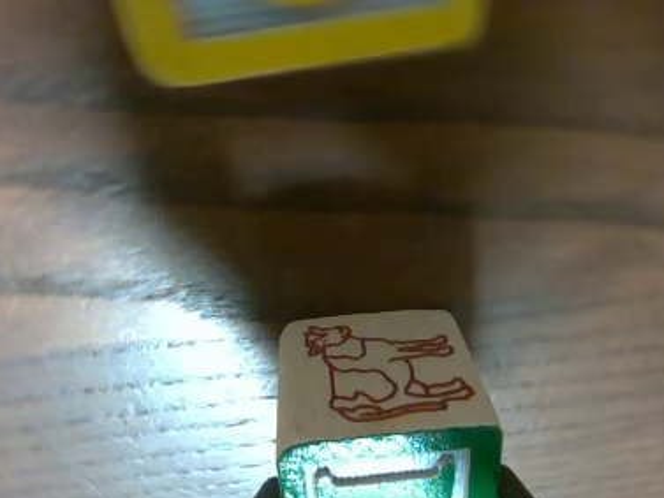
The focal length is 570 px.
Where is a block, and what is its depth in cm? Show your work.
Pixel: (390, 430)
Opposite edges: (279, 455), (501, 434)
Size in pixels = √((501 - 279)² + (455 - 434)²) = 223 px
Real size ≈ 3.0 cm
Distance from the camera = focal length · real size / size in pixels = 570 · 3.0 / 223 = 7.7 cm
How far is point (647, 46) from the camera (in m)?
0.082
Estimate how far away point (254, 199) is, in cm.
8.7
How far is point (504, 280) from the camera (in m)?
0.099
